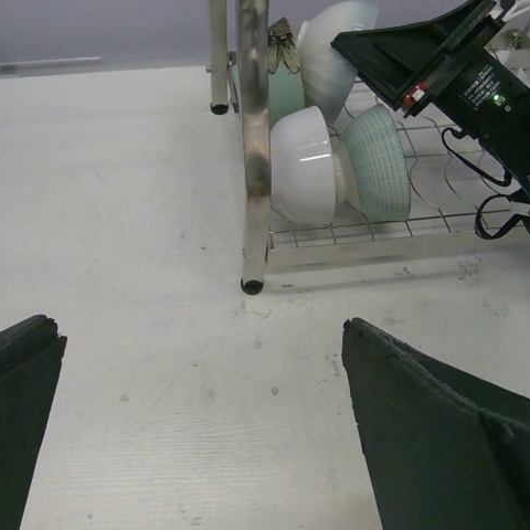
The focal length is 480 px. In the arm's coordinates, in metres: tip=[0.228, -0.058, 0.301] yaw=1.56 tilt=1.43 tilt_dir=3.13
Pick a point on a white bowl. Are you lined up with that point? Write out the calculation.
White bowl: at (304, 198)
Spot straight below the gripper: (210, 470)
Error right in the picture: about 0.081 m
Error up in the picture: about 0.207 m
Picture right, in the arm's axes = (cos(yaw), sin(yaw)) = (cos(1.56), sin(1.56)) = (0.011, 1.000)
Picture up, in the arm's axes = (-sin(yaw), cos(yaw)) = (-1.000, 0.011)
Move = error right * picture right + error up * picture up = 0.081 * (0.011, 1.000) + 0.207 * (-1.000, 0.011) = (-0.206, 0.083) m
Goal = tip + move = (0.228, -0.058) + (-0.206, 0.083) = (0.022, 0.025) m
Distance to move = sqrt((-0.206)^2 + 0.083^2) = 0.222 m
Lined up (within 0.02 m)? 0.222 >= 0.02, so no
